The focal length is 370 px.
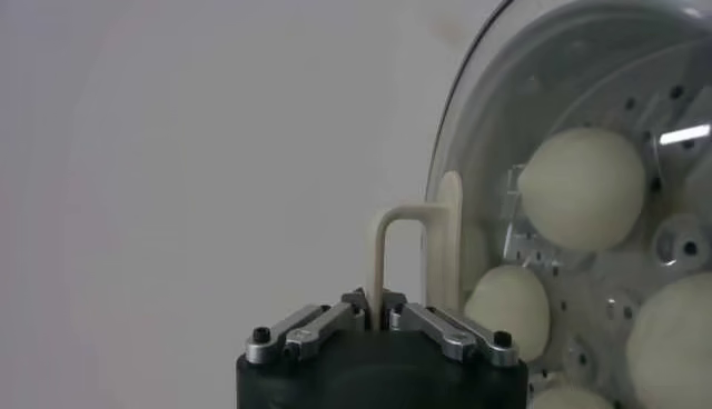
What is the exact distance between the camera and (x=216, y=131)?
487 millimetres

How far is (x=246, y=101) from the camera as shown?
49.2 centimetres

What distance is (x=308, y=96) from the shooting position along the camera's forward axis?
50.1cm

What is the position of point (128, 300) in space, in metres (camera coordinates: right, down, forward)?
(-0.299, 0.123, 0.473)

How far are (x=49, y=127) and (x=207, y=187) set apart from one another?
216 millimetres

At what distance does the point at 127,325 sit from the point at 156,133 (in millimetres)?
252

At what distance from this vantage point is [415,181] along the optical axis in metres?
0.514

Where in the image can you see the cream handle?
[445,250]

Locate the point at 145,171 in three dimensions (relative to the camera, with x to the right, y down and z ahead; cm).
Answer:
(-28.0, -4.5, 47.8)

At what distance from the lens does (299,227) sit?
49.7 centimetres

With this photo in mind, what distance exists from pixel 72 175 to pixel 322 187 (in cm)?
32.4

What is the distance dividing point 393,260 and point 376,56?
288 mm

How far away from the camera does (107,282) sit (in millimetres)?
471

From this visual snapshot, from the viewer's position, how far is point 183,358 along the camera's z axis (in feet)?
1.563

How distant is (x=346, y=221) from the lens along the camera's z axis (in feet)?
1.652
